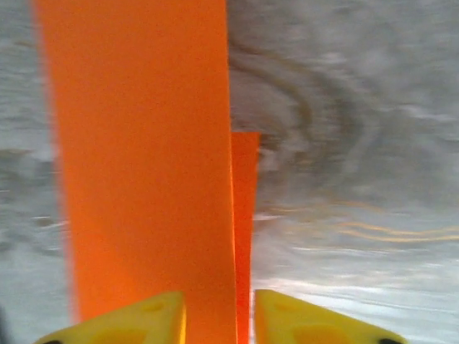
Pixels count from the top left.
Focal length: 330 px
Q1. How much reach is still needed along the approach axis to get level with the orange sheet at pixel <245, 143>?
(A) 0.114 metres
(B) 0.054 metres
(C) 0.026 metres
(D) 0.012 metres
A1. B

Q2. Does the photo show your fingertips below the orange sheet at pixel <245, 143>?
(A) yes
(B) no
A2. A

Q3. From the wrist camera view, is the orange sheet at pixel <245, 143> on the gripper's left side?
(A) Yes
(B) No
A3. B

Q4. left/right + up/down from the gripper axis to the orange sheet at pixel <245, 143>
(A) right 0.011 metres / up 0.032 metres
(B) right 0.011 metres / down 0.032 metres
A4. A

